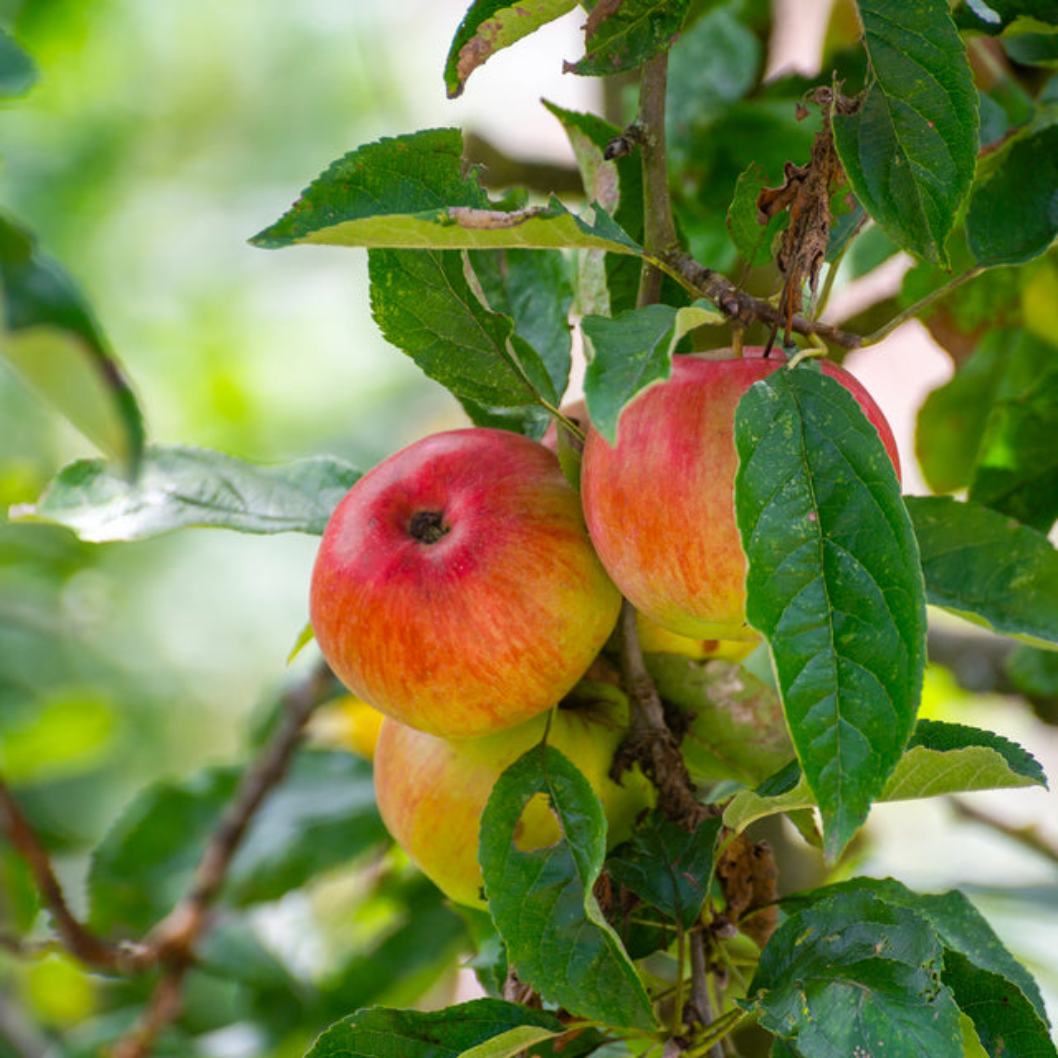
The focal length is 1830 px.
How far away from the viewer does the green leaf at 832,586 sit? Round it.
39 centimeters.

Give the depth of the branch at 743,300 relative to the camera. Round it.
42 centimeters from the camera.

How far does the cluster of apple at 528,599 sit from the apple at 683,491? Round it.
5 centimeters or so.

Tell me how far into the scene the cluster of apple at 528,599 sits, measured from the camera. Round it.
The cluster of apple at 528,599 sits about 45 centimeters away.

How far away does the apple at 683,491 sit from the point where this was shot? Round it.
The apple at 683,491 sits about 42 centimeters away.

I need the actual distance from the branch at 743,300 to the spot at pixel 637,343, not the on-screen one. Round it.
4 centimeters

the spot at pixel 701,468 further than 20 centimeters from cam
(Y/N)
Y.

